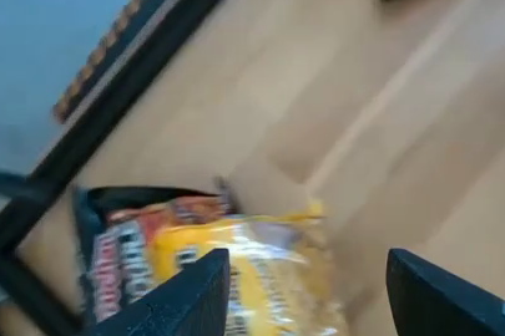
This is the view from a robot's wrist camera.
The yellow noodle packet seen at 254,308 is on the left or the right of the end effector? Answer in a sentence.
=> In the photo, the yellow noodle packet seen at 254,308 is found to the left of the gripper.
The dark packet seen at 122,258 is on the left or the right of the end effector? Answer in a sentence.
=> In the photo, the dark packet seen at 122,258 is found to the left of the gripper.
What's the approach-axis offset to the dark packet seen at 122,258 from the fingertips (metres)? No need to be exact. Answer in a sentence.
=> In the gripper's forward direction, the gap from the tips to the dark packet seen at 122,258 measures 0.14m.
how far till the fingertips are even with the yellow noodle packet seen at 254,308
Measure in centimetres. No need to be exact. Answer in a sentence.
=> The yellow noodle packet seen at 254,308 lies ahead of the gripper tips, along the gripper axis, by 10cm.
